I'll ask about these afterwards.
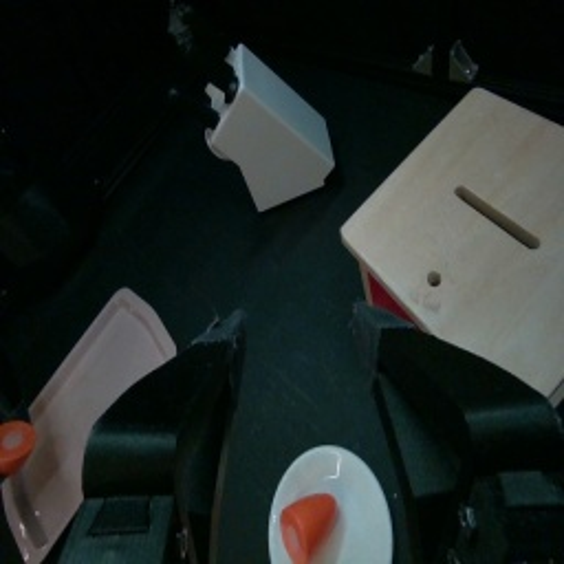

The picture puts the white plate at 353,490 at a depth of 28.0 cm.
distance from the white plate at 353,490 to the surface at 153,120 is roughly 65.6 cm
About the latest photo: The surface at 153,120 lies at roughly 70.8 cm from the camera.
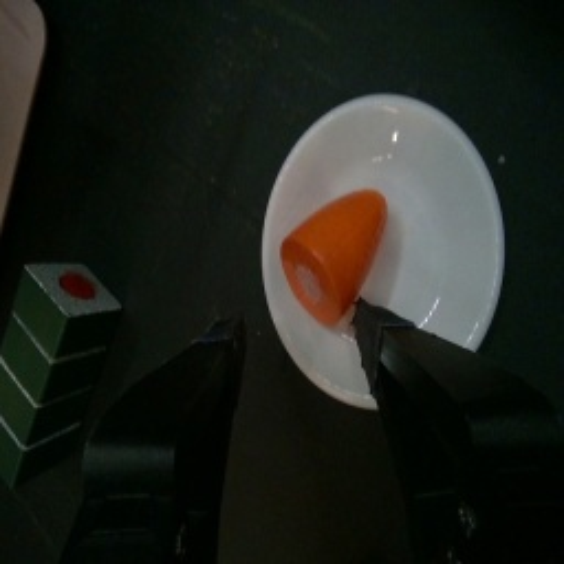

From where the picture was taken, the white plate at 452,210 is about 13.5 cm away.
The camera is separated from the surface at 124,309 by 20.5 cm.
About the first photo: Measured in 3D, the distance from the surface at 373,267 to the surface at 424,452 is 16.1 cm.
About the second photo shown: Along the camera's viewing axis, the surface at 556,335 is 12.7 cm out.
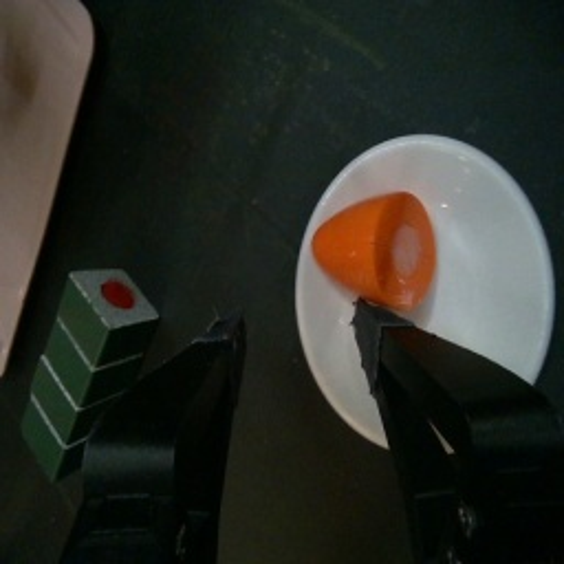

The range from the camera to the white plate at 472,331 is 13.7 cm.
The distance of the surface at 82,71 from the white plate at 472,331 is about 25.0 cm.
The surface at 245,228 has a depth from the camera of 18.3 cm.
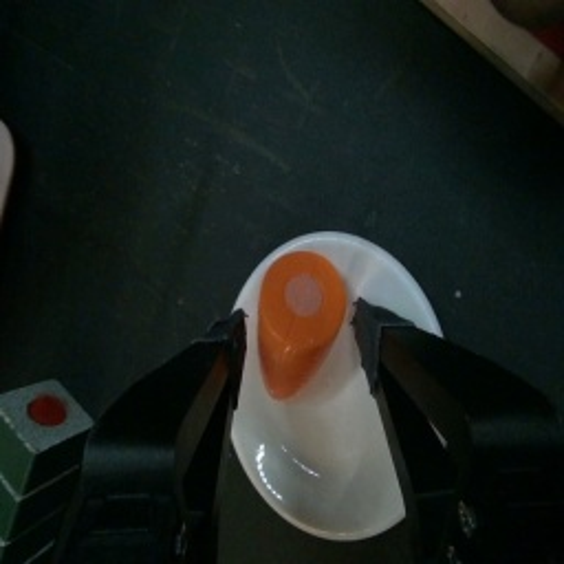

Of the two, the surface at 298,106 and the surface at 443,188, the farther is the surface at 298,106.
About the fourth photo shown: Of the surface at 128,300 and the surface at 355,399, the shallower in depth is the surface at 355,399.
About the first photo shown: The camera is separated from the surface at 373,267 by 25.9 cm.
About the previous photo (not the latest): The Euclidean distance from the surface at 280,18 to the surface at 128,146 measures 11.3 cm.
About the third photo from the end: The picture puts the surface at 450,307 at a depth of 13.7 cm.
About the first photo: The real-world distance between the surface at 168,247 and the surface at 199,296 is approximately 10.9 cm.
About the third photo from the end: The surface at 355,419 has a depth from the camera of 15.5 cm.
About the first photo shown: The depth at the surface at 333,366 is 33.7 cm.
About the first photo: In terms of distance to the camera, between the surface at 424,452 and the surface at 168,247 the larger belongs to the surface at 168,247.
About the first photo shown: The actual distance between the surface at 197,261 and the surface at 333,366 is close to 23.8 cm.
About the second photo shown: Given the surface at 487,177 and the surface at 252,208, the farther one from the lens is the surface at 252,208.
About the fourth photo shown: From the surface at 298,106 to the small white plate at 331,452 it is 11.8 cm.
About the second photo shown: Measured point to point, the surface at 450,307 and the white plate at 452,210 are 2.9 cm apart.
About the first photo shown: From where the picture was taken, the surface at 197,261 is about 48.3 cm away.
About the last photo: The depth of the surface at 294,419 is 15.5 cm.
